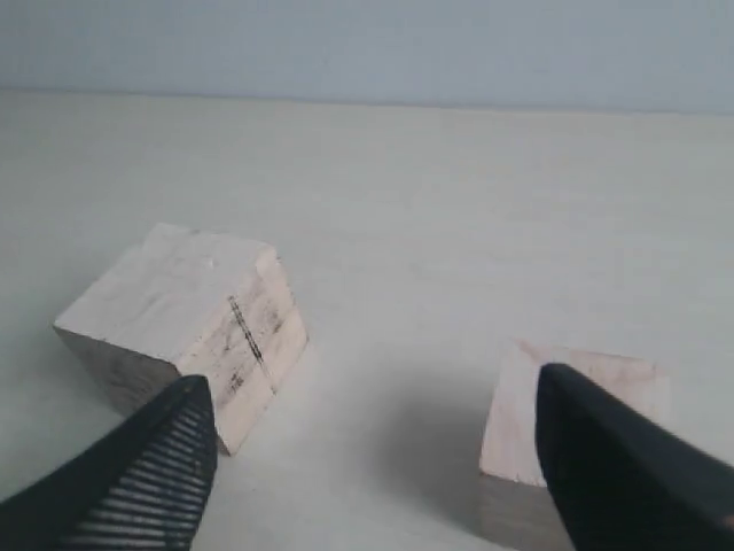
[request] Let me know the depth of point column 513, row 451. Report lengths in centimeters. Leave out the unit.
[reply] 19.9
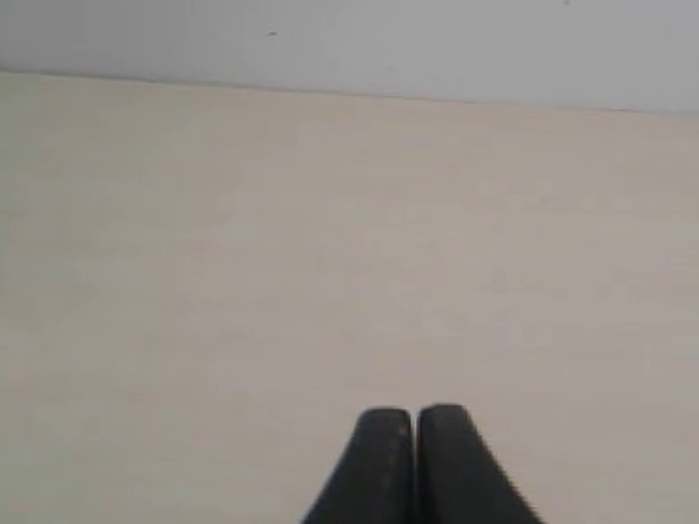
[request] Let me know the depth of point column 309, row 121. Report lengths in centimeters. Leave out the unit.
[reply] 65.4
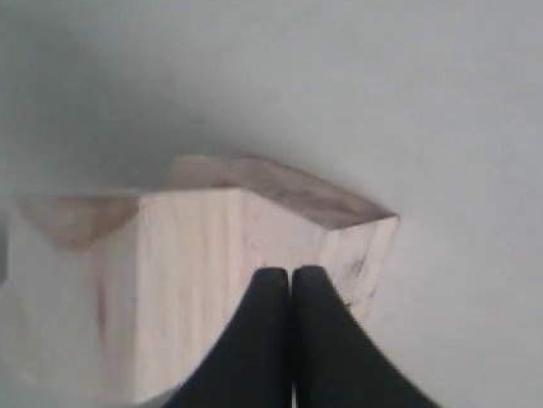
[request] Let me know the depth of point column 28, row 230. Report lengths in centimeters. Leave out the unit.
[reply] 22.2
